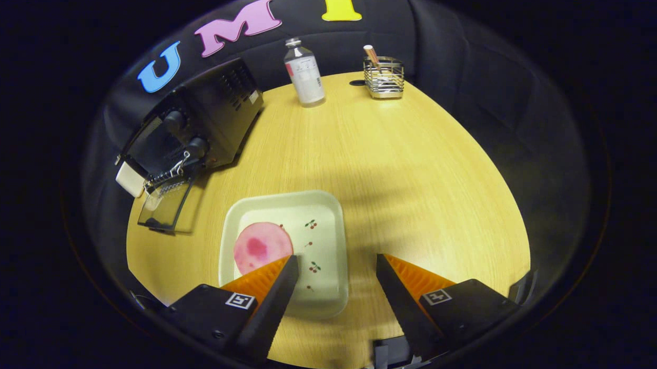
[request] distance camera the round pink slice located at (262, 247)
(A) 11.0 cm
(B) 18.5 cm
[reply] (B) 18.5 cm
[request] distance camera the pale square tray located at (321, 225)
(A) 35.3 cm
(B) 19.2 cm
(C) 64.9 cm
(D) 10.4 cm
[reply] (B) 19.2 cm
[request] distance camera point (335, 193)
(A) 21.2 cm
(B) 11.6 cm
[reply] (A) 21.2 cm
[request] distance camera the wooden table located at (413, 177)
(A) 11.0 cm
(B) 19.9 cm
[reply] (B) 19.9 cm
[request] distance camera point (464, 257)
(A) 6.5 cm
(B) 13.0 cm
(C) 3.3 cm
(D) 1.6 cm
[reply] (B) 13.0 cm
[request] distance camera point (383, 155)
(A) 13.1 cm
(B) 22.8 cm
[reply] (B) 22.8 cm
